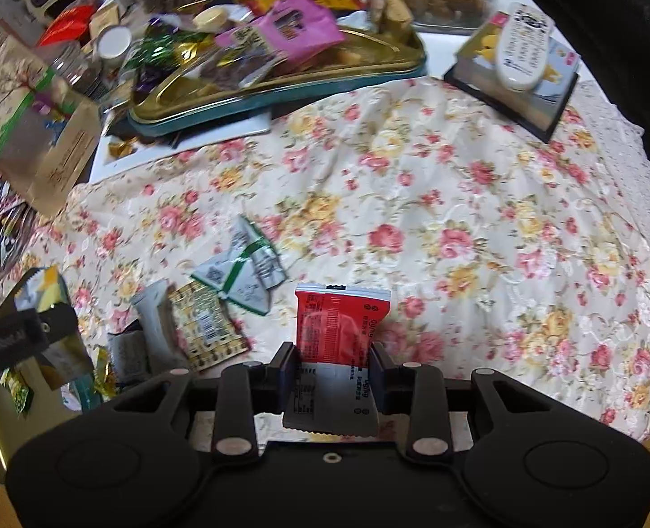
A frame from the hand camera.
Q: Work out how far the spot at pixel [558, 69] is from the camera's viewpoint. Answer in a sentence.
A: In this image, the depth of the spot at pixel [558, 69] is roughly 233 mm.
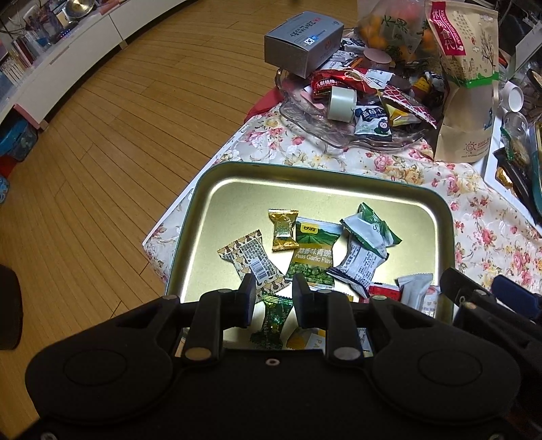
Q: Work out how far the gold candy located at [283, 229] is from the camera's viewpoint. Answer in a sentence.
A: In this image, the depth of the gold candy located at [283, 229] is roughly 263 mm.
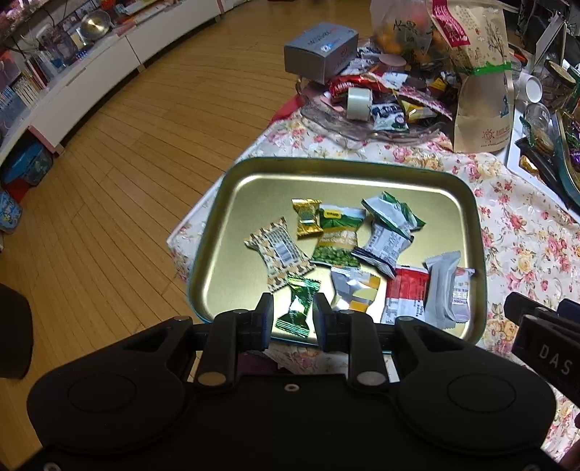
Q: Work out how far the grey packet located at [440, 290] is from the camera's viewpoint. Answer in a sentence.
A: In this image, the depth of the grey packet located at [440, 290] is roughly 232 mm.
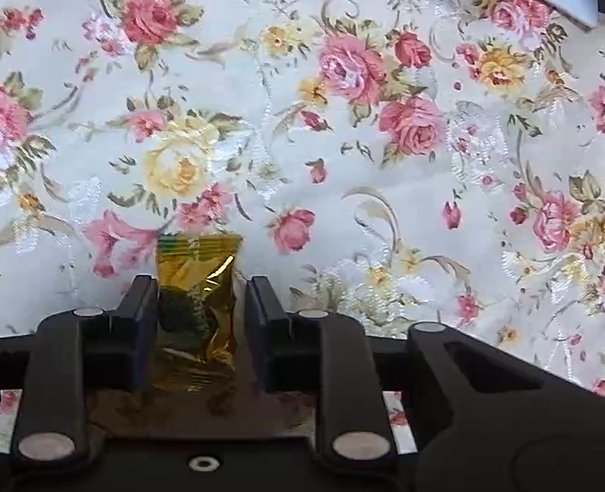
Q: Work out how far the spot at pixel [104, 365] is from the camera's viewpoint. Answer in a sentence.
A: In this image, the depth of the spot at pixel [104, 365] is roughly 98 mm.
